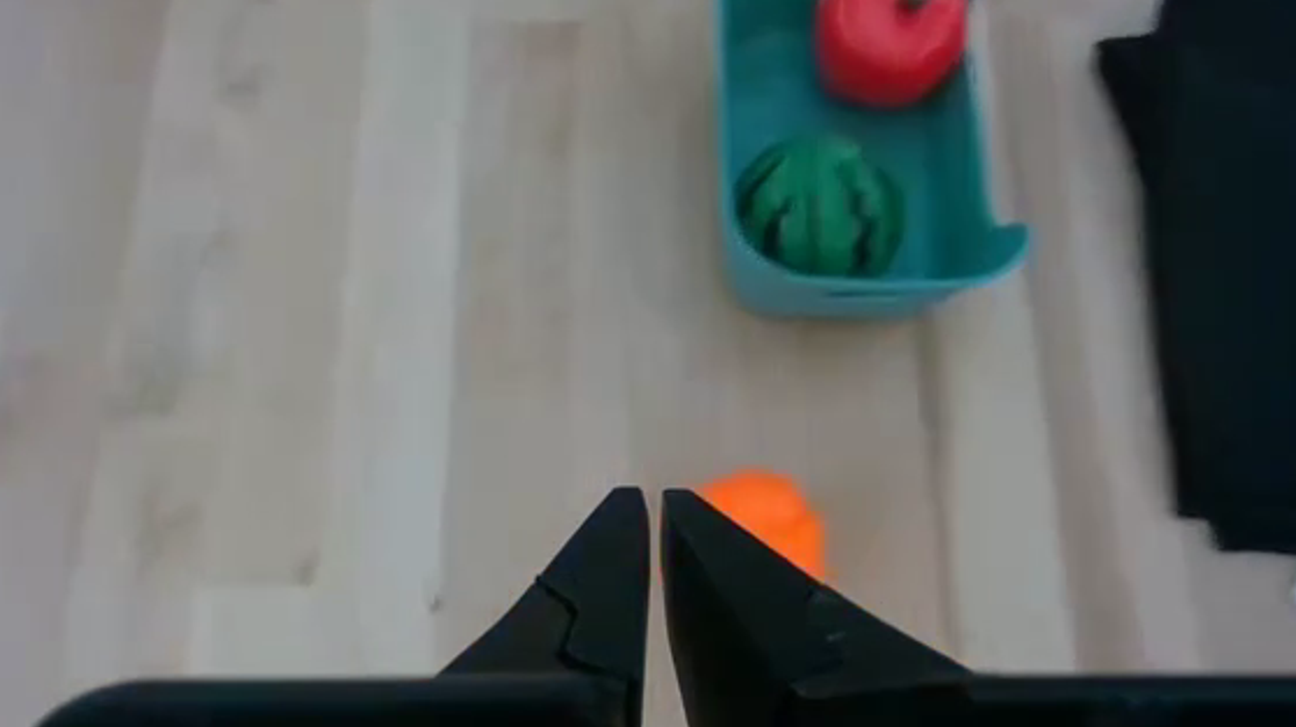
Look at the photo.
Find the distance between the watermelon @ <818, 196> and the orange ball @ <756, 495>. roughly 103 millimeters
